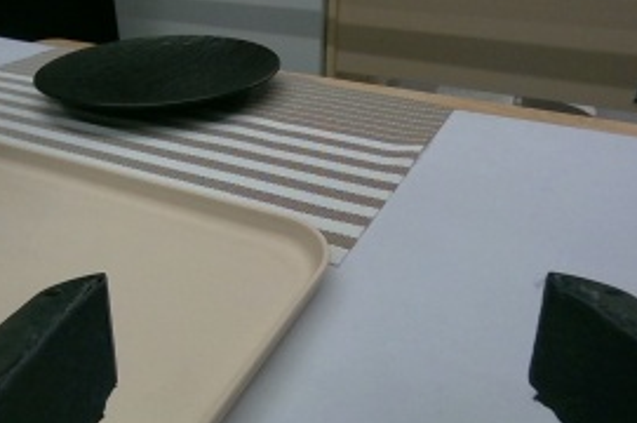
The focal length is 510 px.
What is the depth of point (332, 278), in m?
0.238
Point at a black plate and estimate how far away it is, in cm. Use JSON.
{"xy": [163, 71], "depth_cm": 47.2}
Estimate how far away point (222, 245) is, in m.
0.255
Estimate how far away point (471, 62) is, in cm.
134.3
